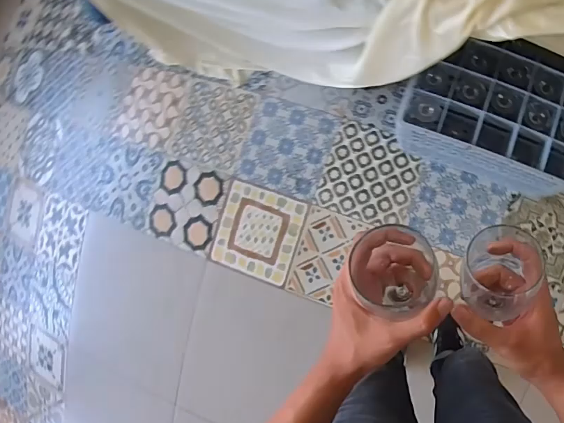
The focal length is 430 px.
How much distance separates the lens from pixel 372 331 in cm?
37.6

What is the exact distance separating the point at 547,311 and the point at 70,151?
1.912 meters

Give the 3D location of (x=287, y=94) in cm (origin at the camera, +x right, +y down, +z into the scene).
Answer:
(0.7, -40.1, 145.6)

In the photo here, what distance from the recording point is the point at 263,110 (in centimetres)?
148.2

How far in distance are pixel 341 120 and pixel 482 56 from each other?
533 mm

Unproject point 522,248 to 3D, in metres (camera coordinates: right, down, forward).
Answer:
(0.232, 0.033, 0.369)

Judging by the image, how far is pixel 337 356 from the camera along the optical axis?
39.6 centimetres

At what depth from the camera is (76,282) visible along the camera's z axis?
1.712 meters

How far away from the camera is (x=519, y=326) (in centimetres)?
35.2

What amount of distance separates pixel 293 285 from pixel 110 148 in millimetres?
967

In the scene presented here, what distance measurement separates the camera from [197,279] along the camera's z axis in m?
1.544

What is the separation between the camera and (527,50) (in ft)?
3.050

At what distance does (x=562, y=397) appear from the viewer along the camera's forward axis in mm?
326

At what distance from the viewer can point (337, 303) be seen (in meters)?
0.408

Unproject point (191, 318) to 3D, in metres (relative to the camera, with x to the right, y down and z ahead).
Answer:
(-0.353, 0.386, 1.559)
